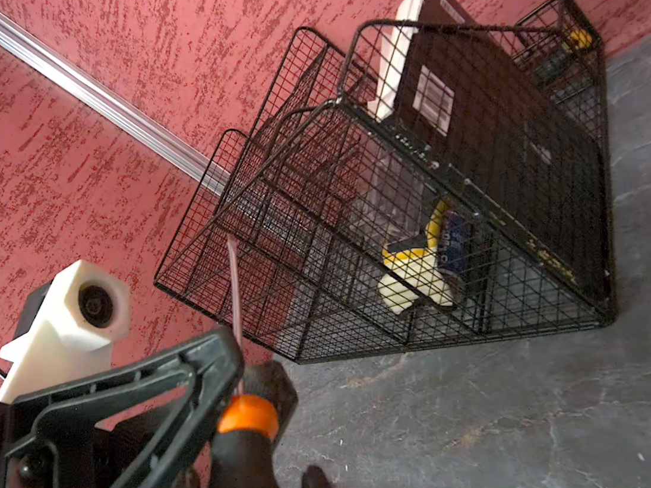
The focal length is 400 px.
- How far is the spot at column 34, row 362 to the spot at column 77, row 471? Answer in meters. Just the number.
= 0.064
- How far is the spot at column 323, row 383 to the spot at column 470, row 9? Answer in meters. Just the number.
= 0.438
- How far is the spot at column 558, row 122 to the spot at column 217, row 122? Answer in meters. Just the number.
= 0.501
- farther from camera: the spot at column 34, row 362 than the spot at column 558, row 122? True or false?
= false
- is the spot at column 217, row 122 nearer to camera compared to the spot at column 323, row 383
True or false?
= false
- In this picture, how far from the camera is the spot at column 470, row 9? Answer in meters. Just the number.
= 0.475
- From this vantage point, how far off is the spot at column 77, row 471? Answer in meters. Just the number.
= 0.102
